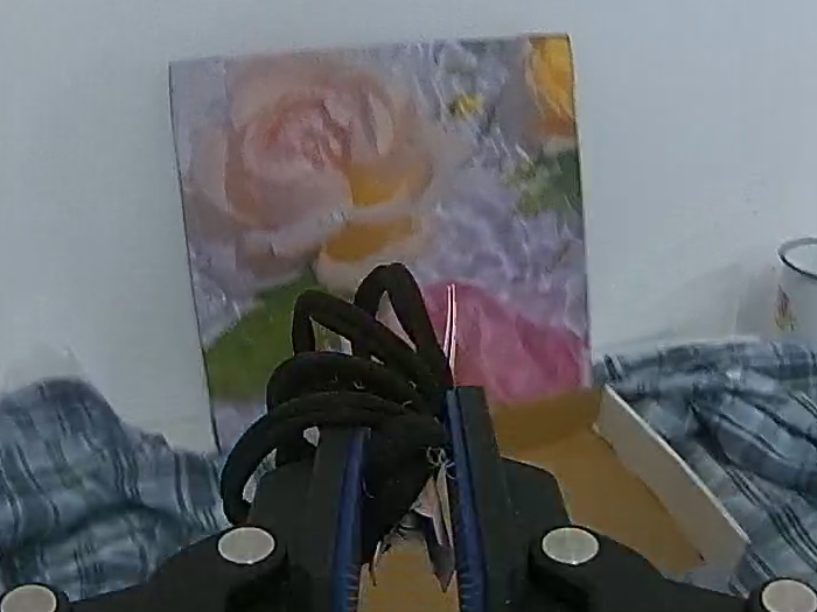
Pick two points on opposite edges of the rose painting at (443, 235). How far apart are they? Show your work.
Actual size ≈ 29.3 cm
Edge pixels: (189, 255), (582, 225)
Size in pixels = √((582 − 189)² + (255 − 225)²) = 394 px
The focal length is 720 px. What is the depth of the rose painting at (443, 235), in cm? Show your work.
Distance = focal length × actual size / size in pixels = 720 × 29.3 / 394 = 53.5 cm
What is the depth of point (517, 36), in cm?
52.0
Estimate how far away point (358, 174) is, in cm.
50.7
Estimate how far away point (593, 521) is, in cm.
42.9
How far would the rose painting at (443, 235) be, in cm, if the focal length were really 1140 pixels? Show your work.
Distance = focal length × actual size / size in pixels = 1140 × 29.3 / 394 = 84.8 cm
